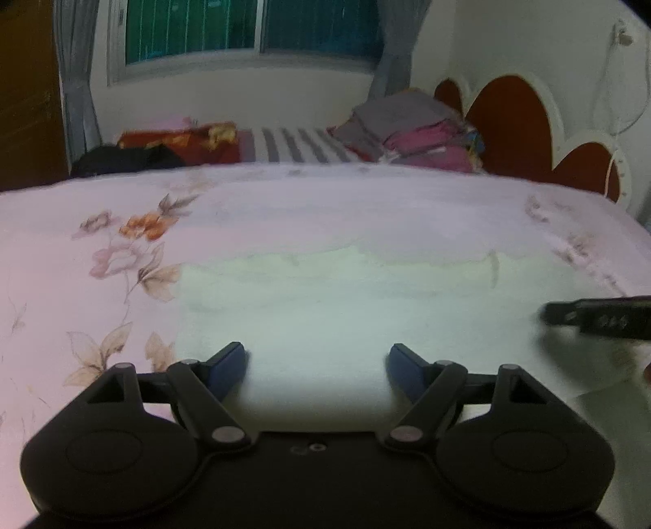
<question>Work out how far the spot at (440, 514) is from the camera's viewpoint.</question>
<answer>3.7 cm</answer>
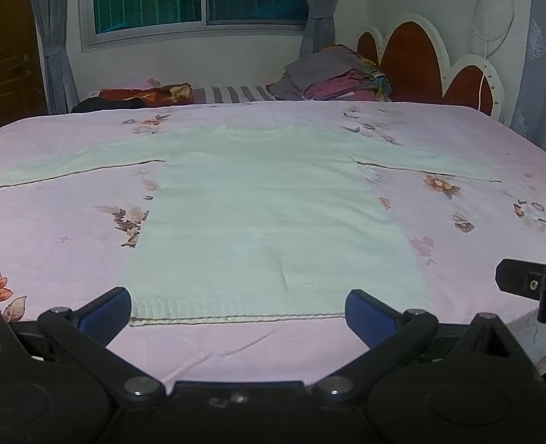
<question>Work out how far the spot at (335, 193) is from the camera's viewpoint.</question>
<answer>53.5 cm</answer>
